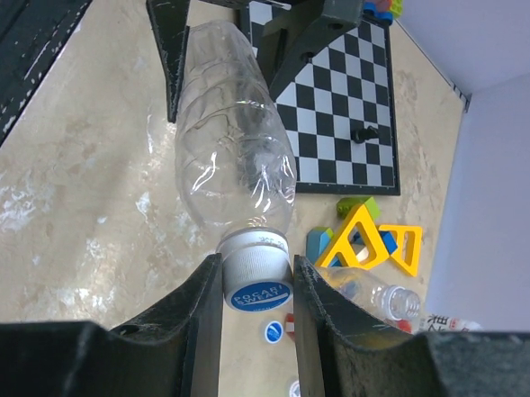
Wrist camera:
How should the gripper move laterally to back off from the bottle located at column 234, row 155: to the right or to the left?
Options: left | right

right

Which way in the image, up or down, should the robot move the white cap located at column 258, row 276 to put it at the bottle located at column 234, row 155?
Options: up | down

up

